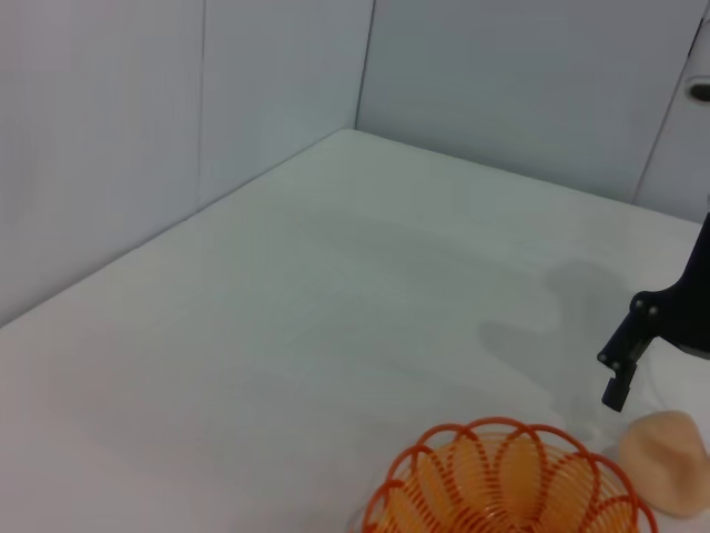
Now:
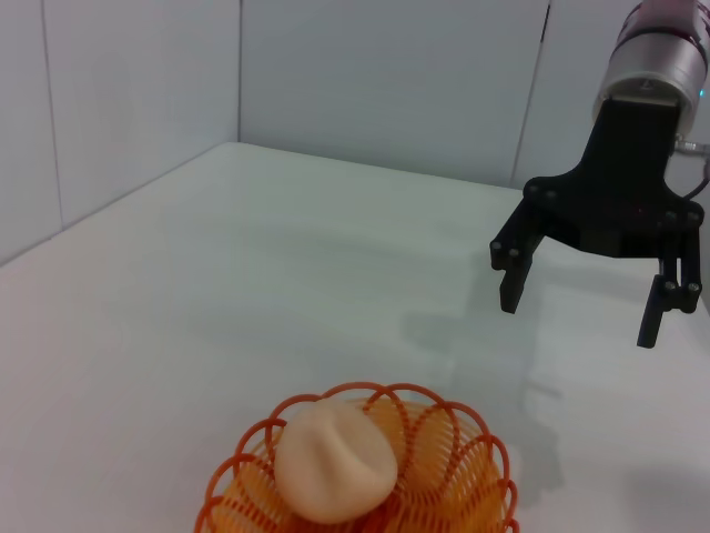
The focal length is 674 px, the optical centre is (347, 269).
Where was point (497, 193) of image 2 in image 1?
[616, 209]
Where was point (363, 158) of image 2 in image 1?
[479, 157]
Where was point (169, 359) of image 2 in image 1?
[299, 357]
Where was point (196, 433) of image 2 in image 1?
[328, 439]
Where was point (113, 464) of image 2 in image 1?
[254, 460]
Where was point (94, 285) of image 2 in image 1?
[228, 271]
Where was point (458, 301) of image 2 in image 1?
[579, 328]
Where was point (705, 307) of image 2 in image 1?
out of view
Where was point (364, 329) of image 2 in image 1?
[485, 348]
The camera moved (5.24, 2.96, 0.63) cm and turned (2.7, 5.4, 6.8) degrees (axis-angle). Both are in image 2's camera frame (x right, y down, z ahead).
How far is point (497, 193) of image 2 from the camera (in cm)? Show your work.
Same point in image 1: (616, 209)
Lens distortion: small
With the camera's turn undone = (616, 209) rotated by (-2.7, -5.4, -6.8) degrees = (537, 216)
Disparity in x = 537 − 497 = 40 px
Pixels from centre = 537 − 347 = 190 px
Depth = (focal length × move right − pixels from centre × move ahead) ÷ disparity = (674 × 5.24 − 190 × 0.63) ÷ 40 = (3531.76 − 119.7) ÷ 40 = 3412.06 ÷ 40 = 85.3 cm
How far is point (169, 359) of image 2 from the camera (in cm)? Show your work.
Same point in image 1: (299, 357)
Lens distortion: small
With the camera's turn undone = (299, 357) rotated by (-2.7, -5.4, -6.8) degrees = (247, 400)
Disparity in x = 247 − 169 = 78 px
Pixels from centre = 247 − 347 = -100 px
Depth = (focal length × move right − pixels from centre × move ahead) ÷ disparity = (674 × 5.24 − (-100) × 0.63) ÷ 78 = (3531.76 − (-63)) ÷ 78 = 3594.76 ÷ 78 = 46.1 cm
